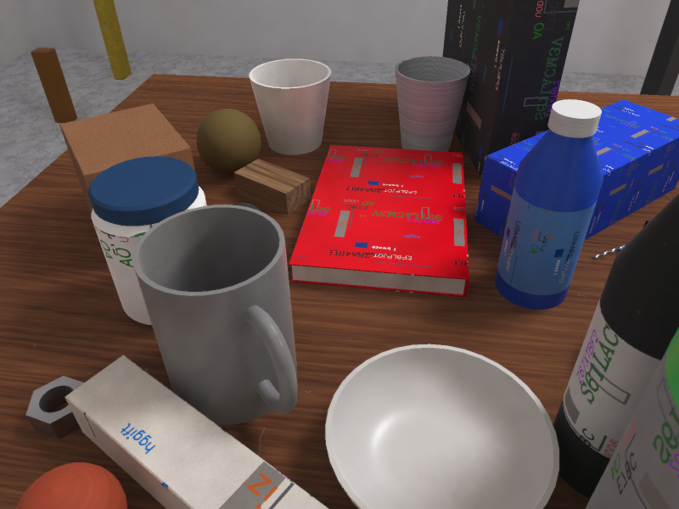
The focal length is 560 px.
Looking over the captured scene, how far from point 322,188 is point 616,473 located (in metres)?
0.374

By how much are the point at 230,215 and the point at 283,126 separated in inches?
10.96

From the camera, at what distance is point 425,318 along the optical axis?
0.421m

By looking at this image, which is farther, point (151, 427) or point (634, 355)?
point (151, 427)

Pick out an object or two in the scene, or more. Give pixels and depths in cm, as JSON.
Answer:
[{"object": "mug", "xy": [221, 321], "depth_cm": 29.5}, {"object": "nut", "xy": [49, 403], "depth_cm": 35.6}, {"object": "cup", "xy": [292, 107], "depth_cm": 58.5}, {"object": "book", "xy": [386, 222], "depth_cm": 48.9}]

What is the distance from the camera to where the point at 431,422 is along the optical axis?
13.57 inches

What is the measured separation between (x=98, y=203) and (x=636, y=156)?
42.7cm

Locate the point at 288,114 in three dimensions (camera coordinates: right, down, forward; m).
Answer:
(-0.054, -0.149, 0.591)

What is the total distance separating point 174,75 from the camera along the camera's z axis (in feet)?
2.727

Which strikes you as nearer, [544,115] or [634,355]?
[634,355]

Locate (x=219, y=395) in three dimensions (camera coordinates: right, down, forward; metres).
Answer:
(-0.072, 0.084, 0.332)

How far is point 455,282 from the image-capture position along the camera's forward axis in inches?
17.10

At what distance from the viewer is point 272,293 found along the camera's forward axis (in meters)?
0.308

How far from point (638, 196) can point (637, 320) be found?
32.7 cm

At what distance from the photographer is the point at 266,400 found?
33.0 centimetres

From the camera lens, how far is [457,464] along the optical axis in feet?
1.056

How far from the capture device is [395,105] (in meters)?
0.733

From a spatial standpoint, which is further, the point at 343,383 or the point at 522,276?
the point at 522,276
